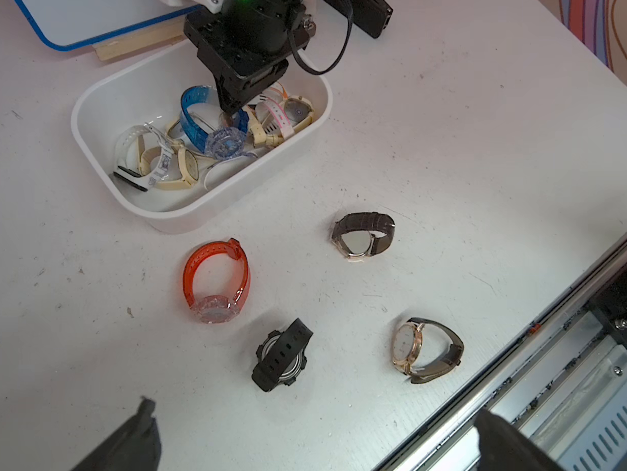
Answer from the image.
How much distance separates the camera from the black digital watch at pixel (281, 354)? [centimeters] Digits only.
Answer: 27.5
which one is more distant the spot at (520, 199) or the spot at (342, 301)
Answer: spot at (520, 199)
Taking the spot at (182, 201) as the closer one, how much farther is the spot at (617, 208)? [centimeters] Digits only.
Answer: 8.5
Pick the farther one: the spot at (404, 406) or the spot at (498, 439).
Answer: spot at (404, 406)
